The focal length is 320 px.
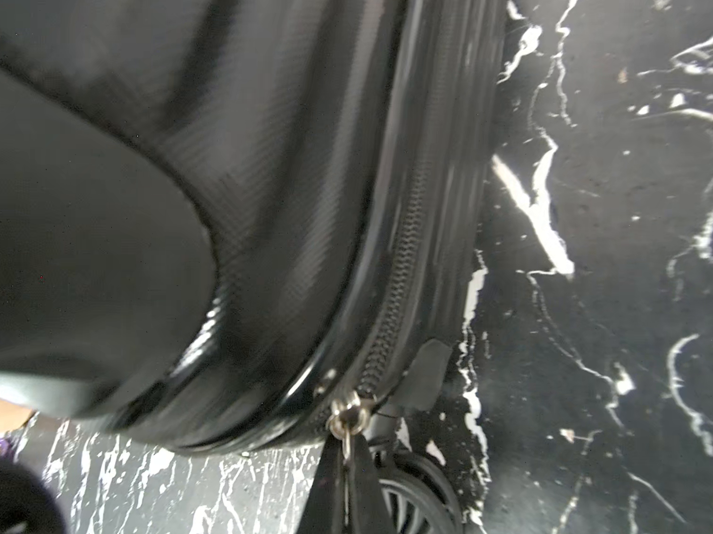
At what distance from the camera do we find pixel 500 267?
17.3cm

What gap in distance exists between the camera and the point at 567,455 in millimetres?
134

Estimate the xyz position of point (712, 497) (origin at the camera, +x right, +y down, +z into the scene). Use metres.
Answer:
(0.123, 0.074, 0.112)

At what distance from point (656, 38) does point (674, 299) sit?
0.13m

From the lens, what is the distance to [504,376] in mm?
155

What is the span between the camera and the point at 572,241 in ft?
0.52

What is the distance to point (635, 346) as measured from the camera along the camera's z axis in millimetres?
134

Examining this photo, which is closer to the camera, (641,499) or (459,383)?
(641,499)

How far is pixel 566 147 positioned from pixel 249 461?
0.27 metres

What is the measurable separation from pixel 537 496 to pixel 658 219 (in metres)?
0.12

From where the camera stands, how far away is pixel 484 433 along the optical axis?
152 millimetres

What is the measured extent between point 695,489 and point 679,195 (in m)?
0.11

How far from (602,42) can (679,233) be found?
114 millimetres

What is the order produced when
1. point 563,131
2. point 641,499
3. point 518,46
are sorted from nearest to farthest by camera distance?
point 641,499 < point 563,131 < point 518,46

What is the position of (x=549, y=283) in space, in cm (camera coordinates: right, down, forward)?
(9.5, 0.7, 15.8)

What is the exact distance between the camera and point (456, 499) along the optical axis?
0.15 meters

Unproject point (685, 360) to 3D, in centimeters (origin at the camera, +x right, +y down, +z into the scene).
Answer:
(12.8, 3.4, 12.6)

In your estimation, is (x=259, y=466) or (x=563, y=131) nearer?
(x=563, y=131)

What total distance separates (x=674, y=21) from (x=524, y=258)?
0.14m

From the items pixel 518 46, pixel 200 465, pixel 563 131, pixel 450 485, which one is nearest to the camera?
pixel 450 485

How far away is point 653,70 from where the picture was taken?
6.48 inches

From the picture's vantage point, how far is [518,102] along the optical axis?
19.9 centimetres

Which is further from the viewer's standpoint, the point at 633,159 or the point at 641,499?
the point at 633,159
